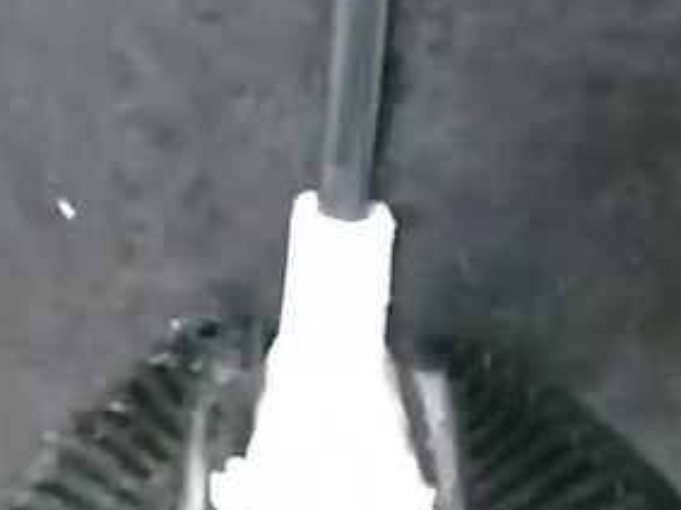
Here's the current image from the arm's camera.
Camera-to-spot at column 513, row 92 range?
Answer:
9.5 centimetres
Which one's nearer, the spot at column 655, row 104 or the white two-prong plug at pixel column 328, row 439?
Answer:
the spot at column 655, row 104
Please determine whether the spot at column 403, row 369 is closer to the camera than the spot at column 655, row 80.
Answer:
no
